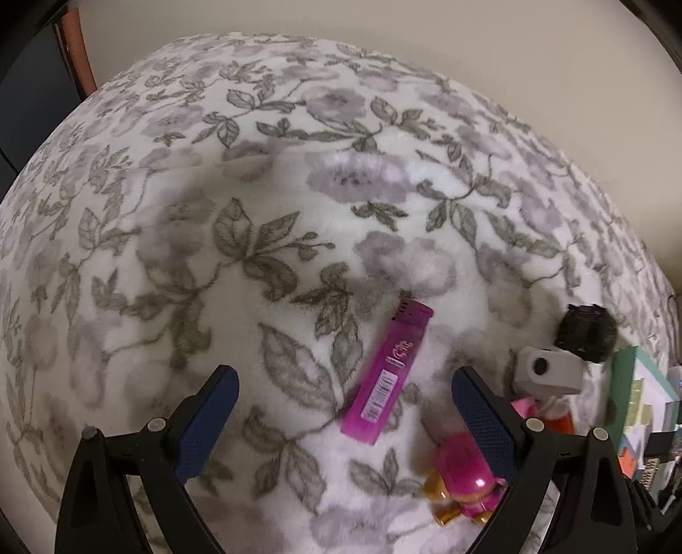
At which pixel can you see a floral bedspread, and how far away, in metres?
(300,176), 0.181 metres

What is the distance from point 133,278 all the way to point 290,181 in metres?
0.128

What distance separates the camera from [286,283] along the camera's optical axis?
15.2 centimetres

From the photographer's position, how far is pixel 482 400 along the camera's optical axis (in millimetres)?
80

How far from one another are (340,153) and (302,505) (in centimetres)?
23.0

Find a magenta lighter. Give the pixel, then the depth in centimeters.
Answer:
(388,378), 12.7 centimeters

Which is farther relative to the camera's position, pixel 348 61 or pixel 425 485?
pixel 348 61

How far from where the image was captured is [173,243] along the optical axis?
0.154 m

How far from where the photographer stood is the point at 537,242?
0.186 meters

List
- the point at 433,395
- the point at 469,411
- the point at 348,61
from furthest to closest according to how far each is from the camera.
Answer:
the point at 348,61 → the point at 433,395 → the point at 469,411

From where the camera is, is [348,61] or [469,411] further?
[348,61]

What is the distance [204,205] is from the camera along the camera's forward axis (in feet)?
0.546

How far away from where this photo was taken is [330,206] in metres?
0.175

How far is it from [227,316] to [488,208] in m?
0.204

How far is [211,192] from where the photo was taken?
17.1 cm

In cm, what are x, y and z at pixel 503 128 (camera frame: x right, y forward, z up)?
(20.2, 25.7, 19.1)

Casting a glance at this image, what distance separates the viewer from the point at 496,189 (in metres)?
0.199

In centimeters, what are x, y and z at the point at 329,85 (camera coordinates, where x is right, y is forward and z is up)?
(-1.4, 24.3, 21.2)

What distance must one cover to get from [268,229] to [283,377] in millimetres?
89
